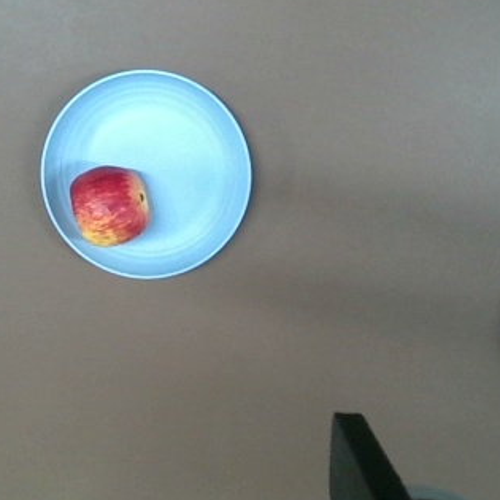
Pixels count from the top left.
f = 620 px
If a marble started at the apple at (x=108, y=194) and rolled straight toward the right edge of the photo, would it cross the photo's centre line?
yes
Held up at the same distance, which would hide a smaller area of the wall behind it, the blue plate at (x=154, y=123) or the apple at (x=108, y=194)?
the apple
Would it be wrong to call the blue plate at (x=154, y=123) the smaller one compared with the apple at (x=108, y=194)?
yes
